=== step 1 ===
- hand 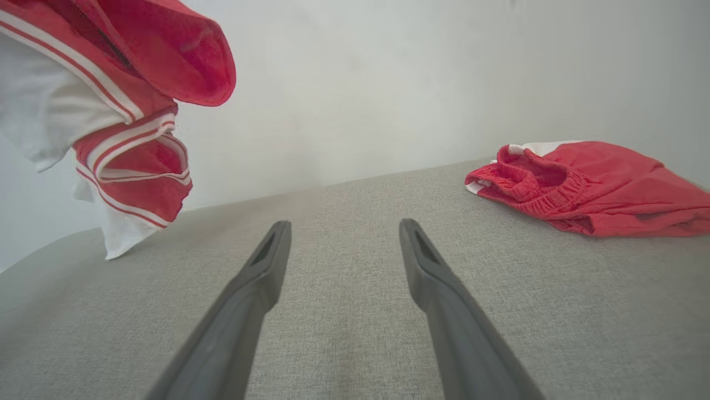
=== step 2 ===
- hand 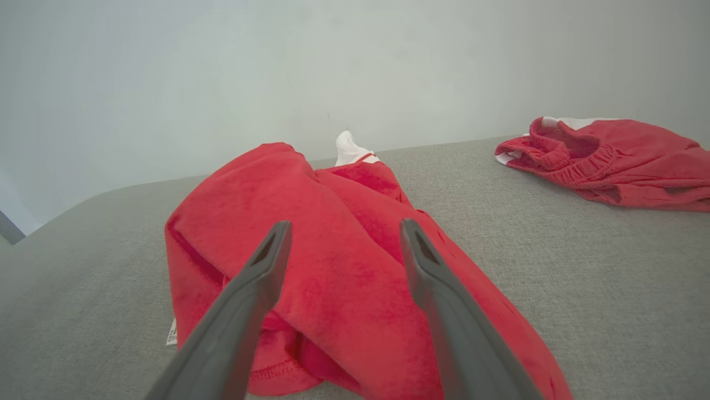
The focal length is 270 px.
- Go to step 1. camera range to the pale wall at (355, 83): 49.6 cm
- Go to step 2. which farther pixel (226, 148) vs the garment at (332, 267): pixel (226, 148)
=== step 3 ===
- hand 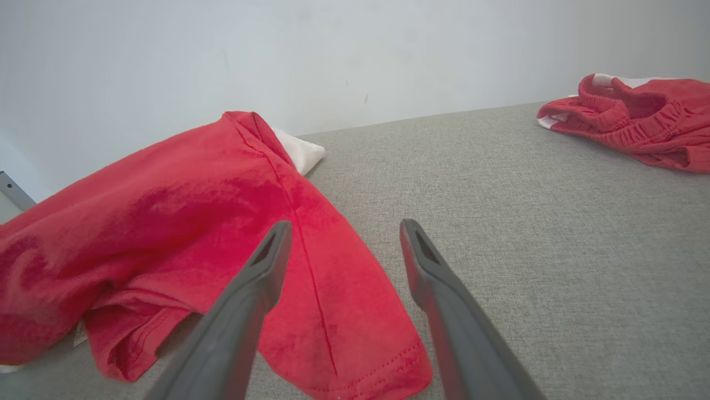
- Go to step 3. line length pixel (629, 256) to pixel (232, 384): 21.3 cm
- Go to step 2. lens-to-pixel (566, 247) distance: 20.3 cm
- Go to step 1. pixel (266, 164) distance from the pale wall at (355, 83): 24.6 cm
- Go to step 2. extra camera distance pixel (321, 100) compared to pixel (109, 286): 29.2 cm
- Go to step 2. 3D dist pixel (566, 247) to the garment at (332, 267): 17.9 cm
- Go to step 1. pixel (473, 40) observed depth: 45.4 cm
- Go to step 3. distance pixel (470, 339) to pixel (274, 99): 61.7 cm
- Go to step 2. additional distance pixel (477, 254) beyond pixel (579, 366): 7.1 cm
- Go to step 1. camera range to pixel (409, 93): 50.0 cm
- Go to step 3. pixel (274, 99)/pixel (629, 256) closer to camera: pixel (629, 256)
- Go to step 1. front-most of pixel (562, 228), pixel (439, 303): pixel (439, 303)
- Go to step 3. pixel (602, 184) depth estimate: 20.1 cm
